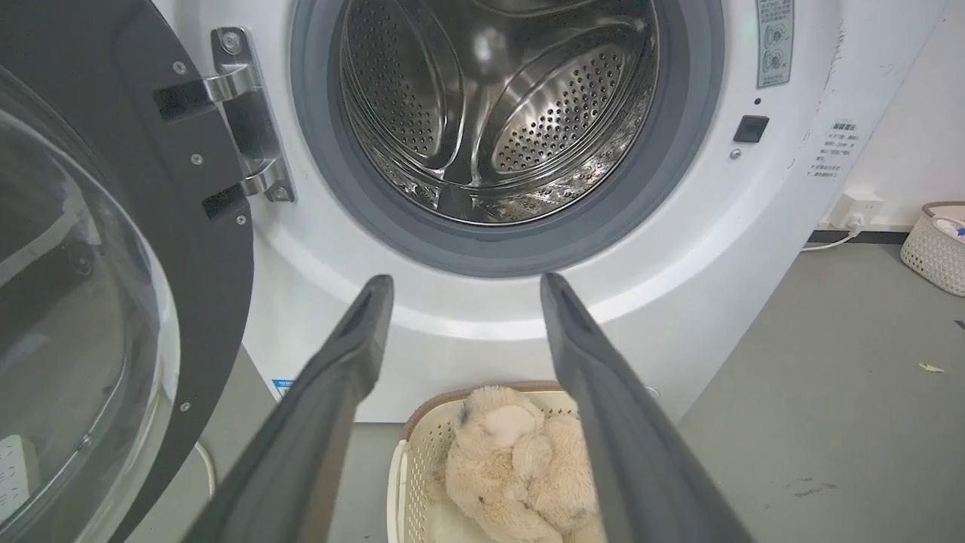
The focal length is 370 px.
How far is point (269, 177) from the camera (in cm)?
31.3
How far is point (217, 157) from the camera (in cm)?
26.0
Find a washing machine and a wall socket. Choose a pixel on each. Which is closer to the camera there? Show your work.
Washing machine: pixel (266, 151), depth ≈ 31.2 cm
Wall socket: pixel (859, 202), depth ≈ 89.5 cm
Depths: 31.2 < 89.5
Closer to the camera: washing machine
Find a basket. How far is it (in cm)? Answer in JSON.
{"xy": [420, 449], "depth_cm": 46.1}
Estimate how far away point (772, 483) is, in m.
0.524
